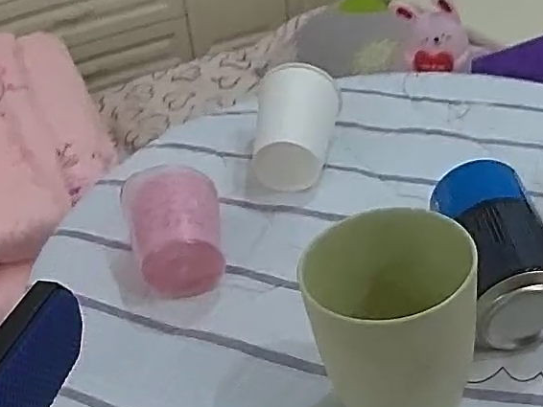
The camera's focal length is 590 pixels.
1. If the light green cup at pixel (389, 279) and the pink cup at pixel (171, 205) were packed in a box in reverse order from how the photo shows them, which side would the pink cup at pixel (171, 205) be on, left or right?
right
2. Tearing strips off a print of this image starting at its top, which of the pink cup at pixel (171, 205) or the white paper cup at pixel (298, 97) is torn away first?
the white paper cup
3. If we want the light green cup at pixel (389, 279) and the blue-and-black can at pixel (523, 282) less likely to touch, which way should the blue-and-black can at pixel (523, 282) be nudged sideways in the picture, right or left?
right
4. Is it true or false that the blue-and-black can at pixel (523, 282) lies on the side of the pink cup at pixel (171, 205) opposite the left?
true
